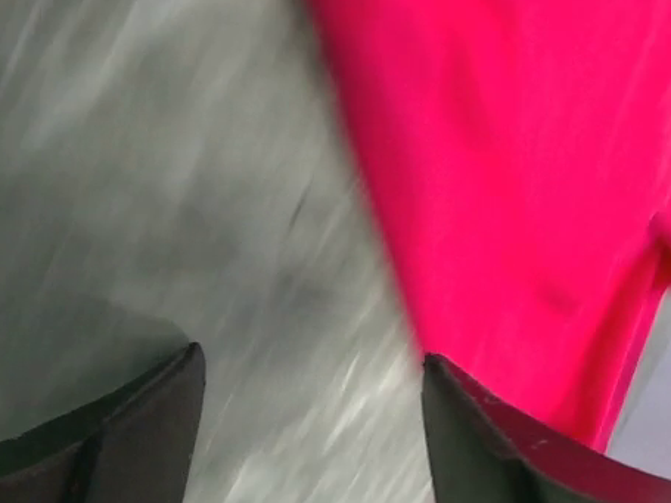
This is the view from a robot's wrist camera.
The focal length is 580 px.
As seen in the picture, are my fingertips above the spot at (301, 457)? yes
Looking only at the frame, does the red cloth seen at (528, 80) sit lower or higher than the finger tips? higher
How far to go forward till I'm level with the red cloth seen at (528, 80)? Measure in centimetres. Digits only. 10.1
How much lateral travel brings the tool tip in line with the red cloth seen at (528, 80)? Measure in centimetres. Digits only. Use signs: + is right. +7.1
